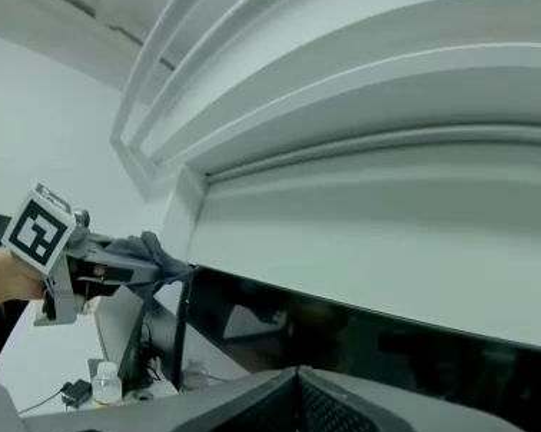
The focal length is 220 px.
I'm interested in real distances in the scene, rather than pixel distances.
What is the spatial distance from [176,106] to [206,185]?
814 millimetres

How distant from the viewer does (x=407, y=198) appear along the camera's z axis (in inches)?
21.99

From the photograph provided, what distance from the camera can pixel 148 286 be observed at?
0.881ft

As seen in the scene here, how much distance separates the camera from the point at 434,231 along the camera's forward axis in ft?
1.54

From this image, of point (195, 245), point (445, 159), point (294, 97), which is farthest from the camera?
point (195, 245)

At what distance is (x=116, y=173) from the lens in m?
1.79

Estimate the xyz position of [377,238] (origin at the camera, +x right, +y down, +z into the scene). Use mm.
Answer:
(308, 57, 578)

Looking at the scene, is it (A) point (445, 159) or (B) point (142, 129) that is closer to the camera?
(A) point (445, 159)

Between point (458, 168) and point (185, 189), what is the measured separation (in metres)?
1.44

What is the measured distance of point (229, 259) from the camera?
104.7 centimetres

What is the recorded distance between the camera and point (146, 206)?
181.3cm

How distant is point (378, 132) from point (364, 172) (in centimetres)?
15.1

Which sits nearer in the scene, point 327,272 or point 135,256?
point 135,256

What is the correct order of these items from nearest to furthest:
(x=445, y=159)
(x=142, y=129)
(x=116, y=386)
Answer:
1. (x=116, y=386)
2. (x=445, y=159)
3. (x=142, y=129)

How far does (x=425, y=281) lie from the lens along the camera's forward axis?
43.7 centimetres

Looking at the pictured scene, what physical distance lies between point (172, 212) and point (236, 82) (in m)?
0.84

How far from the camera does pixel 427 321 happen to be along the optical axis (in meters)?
0.39

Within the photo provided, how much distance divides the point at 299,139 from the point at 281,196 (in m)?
0.25

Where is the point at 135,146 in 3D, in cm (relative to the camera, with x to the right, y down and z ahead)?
(-120.5, -64.8, 183.7)

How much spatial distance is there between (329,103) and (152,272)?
68.5cm

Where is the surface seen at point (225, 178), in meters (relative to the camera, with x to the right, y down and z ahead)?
(-0.282, -0.239, 1.380)

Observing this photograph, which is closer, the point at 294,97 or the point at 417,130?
the point at 417,130

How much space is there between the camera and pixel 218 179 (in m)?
1.45
